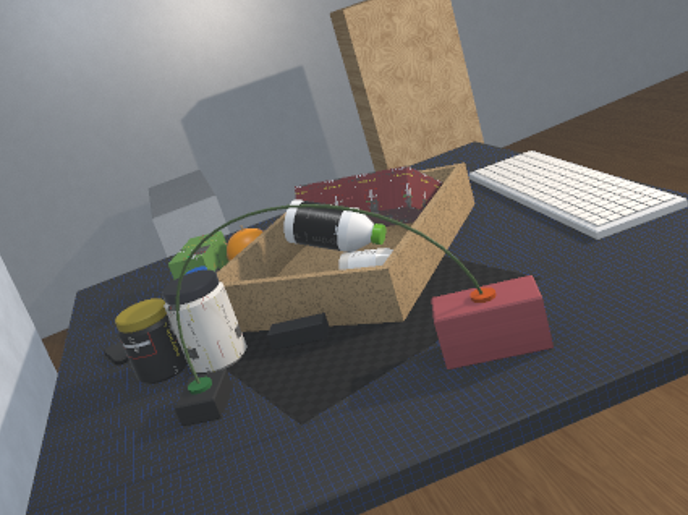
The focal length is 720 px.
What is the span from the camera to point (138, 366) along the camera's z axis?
950 mm

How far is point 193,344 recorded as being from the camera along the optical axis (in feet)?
3.019

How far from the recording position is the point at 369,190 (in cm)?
111.1

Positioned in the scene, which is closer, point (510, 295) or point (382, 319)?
point (510, 295)

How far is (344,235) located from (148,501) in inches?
19.03

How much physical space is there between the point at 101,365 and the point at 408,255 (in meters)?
0.498

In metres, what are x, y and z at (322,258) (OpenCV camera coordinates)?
(-0.036, 0.001, 1.214)

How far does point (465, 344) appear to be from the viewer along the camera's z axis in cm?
77.3

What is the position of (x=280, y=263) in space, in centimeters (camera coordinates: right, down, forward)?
(-10.7, 1.0, 121.8)

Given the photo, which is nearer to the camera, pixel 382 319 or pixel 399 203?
pixel 382 319

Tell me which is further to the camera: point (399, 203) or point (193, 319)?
point (399, 203)

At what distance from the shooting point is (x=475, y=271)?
1.000 metres

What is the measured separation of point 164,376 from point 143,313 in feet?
0.295

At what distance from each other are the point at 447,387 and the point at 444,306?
0.088 metres

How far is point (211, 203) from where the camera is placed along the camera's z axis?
2.512m

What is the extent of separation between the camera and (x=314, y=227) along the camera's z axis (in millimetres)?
1070

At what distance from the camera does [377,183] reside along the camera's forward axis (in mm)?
1105
